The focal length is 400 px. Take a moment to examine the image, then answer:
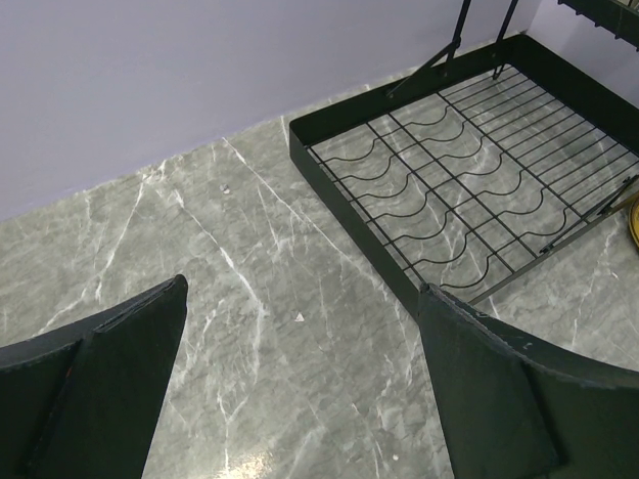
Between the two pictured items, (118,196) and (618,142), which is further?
(618,142)

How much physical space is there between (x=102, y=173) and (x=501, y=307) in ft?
1.665

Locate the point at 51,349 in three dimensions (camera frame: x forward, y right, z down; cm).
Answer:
(8.1, -5.5, 2.3)

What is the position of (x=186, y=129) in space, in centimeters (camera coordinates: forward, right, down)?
(52.6, -17.5, -14.5)

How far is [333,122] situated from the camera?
52.1 cm

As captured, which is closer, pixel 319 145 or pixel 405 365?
pixel 405 365

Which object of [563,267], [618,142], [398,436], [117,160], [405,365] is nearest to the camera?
[398,436]

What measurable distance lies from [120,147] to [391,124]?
356 mm

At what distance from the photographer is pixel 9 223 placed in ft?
1.577

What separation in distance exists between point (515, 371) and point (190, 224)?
45.5 cm

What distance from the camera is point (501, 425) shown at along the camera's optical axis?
82 millimetres

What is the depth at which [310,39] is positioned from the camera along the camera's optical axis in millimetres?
520

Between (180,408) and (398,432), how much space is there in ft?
0.674

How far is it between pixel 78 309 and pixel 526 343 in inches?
17.98

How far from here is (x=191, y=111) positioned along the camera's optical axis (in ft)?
1.676

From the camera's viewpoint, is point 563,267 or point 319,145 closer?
point 563,267

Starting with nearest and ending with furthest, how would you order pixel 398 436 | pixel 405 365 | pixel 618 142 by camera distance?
pixel 398 436 → pixel 405 365 → pixel 618 142

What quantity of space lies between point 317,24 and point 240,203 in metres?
0.248

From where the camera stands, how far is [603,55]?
0.639m

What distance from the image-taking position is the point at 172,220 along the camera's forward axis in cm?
48.8

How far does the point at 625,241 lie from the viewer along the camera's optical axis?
0.483 m

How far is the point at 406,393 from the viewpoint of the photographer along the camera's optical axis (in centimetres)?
38.6

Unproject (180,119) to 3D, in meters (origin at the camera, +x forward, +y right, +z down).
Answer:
(0.511, -0.178, -0.154)
